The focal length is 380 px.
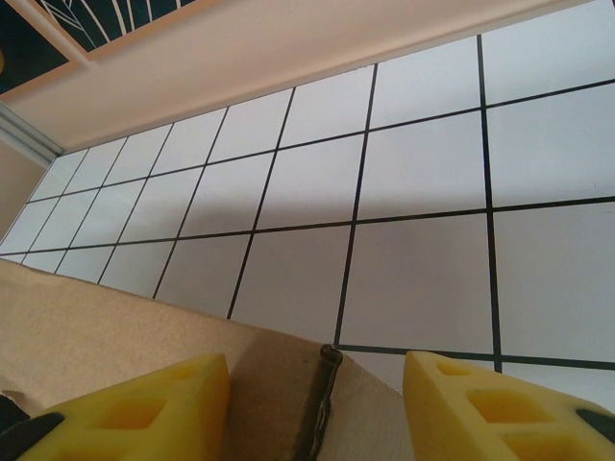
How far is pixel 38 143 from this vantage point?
700mm

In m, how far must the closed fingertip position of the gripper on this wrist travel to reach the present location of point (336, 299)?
0.186

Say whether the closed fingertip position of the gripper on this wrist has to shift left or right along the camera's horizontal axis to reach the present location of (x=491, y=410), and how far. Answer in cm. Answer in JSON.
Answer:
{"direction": "right", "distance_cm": 3.2}

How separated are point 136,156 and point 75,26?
0.174 metres

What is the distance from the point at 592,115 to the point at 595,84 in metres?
0.031

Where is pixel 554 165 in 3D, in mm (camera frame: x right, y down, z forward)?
(168, -47, 254)

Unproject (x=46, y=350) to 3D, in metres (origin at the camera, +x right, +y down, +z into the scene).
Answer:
(-0.093, 0.041, 0.134)

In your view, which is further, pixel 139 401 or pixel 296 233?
pixel 296 233

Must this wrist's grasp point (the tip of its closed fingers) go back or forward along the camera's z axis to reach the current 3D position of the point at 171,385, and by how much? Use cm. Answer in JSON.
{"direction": "back", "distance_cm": 1.9}

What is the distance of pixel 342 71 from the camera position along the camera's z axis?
421mm

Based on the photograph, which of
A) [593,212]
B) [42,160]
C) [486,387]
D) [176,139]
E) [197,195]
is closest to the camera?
[486,387]

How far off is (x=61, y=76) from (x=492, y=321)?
0.653 metres

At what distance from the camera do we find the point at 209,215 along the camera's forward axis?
39.6cm

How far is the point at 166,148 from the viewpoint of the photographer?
51.0 cm

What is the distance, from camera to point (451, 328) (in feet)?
0.760

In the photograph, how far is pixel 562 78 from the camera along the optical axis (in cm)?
28.7

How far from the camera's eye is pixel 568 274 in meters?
0.218

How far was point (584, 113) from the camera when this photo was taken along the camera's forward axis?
0.264 m

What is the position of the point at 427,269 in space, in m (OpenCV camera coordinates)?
(0.082, 0.024, 0.258)

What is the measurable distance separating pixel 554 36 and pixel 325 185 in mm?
226

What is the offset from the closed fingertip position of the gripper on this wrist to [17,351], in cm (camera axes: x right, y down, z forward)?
(-11.2, 1.0, 4.9)

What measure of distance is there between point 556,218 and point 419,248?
0.086 m

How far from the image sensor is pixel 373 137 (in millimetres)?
345

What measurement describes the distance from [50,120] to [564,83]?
75.1cm

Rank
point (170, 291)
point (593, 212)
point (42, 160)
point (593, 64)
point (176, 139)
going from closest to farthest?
point (593, 212), point (593, 64), point (170, 291), point (176, 139), point (42, 160)

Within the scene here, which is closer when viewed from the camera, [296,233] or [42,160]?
[296,233]

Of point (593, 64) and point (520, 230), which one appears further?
point (593, 64)
